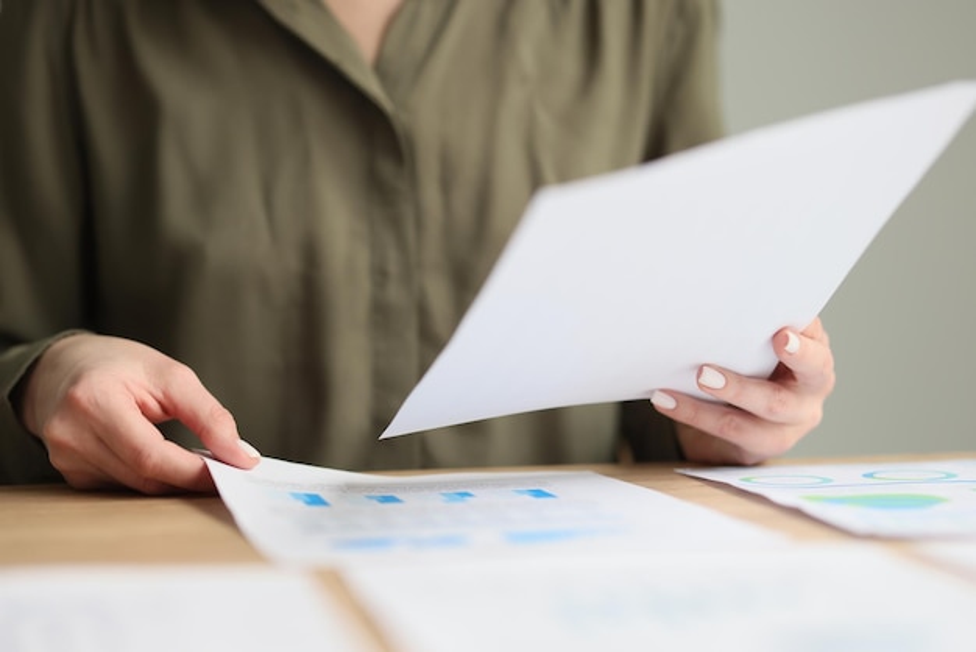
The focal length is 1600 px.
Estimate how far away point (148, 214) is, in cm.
115.5
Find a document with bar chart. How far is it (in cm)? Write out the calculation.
Pixel: (460, 515)
Edges: (222, 496), (778, 538)
Apparent span = sqrt((778 - 222)^2 + (538 - 496)^2) = 558 px
True span ≈ 27.0 cm
Depth = focal length * true span / apparent span = 1600 * 27.0 / 558 = 77.4 cm
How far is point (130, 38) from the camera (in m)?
1.161
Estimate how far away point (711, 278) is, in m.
0.822
